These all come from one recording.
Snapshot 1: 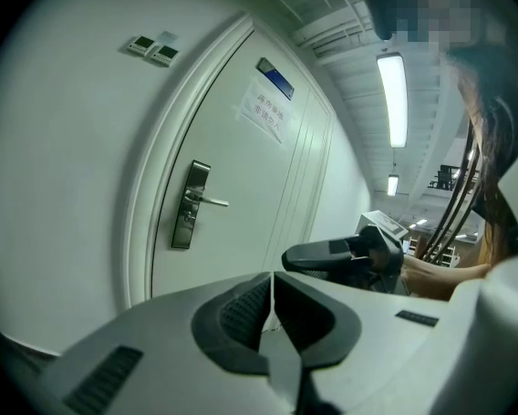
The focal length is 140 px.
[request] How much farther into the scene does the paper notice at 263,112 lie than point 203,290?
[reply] ~52.3 cm.
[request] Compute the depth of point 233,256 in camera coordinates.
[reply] ~64.2 cm.
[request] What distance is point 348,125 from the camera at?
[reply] ~136.6 cm.
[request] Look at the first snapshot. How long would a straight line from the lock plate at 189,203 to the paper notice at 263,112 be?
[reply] ~54.4 cm.
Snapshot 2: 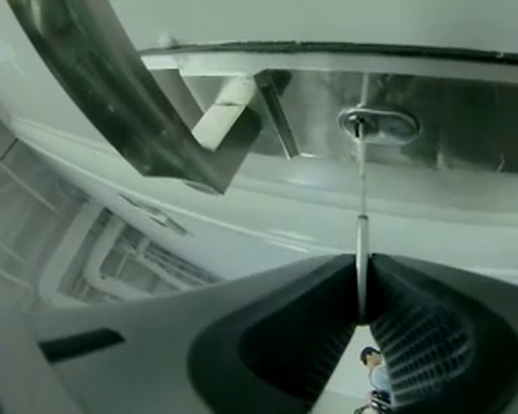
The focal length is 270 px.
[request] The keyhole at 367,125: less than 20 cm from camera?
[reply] Yes.
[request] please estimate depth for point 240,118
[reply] ~12.7 cm.
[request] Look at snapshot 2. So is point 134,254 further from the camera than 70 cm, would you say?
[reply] Yes.
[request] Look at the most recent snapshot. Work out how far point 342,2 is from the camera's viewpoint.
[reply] ~7.4 cm.
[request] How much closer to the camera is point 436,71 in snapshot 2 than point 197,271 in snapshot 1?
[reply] 46.4 cm.
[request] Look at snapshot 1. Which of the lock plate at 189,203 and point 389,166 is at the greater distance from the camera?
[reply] Point 389,166.
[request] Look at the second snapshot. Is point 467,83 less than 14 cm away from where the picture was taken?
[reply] Yes.
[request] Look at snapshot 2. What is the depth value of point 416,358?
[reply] ~8.0 cm.
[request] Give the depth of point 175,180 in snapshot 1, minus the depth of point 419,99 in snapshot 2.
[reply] 35.1 cm.
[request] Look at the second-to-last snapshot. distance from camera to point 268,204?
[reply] ~72.4 cm.
